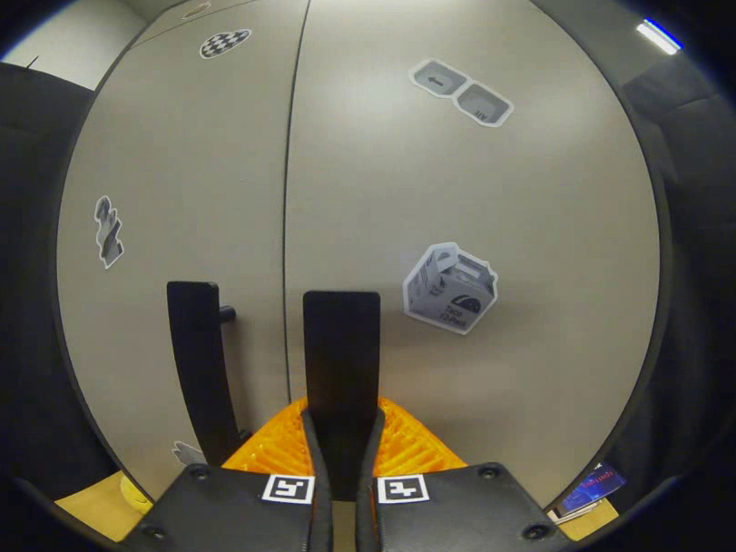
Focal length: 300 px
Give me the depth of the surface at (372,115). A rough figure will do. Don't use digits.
Thirteen centimetres.
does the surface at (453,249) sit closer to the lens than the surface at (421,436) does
Nope.
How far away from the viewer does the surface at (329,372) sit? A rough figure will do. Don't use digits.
Eleven centimetres.
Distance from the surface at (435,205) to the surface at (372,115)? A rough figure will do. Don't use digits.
Six centimetres.
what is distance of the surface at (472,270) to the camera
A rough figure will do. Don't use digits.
Thirteen centimetres.
